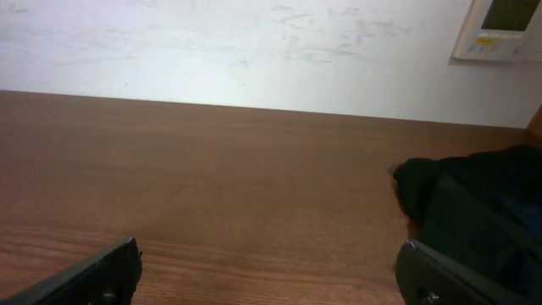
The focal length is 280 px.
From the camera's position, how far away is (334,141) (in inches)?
20.67

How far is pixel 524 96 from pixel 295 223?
62.6cm

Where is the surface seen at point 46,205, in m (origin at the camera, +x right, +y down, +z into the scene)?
(-0.278, 0.068, 0.340)

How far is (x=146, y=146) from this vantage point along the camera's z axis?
1.548 feet

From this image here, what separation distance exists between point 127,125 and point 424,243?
0.53m

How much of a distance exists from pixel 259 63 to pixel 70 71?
0.43 meters

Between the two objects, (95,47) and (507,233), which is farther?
(95,47)

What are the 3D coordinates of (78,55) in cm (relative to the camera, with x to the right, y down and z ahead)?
(-41.5, -20.9, 59.3)

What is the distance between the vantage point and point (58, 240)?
296 millimetres

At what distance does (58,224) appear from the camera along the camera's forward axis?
0.32 meters

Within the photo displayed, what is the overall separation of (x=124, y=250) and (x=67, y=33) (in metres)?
0.68

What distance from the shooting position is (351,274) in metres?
0.28

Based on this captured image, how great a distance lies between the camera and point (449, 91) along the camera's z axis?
60.0 centimetres

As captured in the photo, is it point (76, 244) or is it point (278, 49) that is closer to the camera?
point (76, 244)

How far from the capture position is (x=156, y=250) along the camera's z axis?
0.957ft

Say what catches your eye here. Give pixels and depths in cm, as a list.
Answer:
- white plastic control panel (506, 24): 52.3 cm

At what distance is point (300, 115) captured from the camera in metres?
0.61
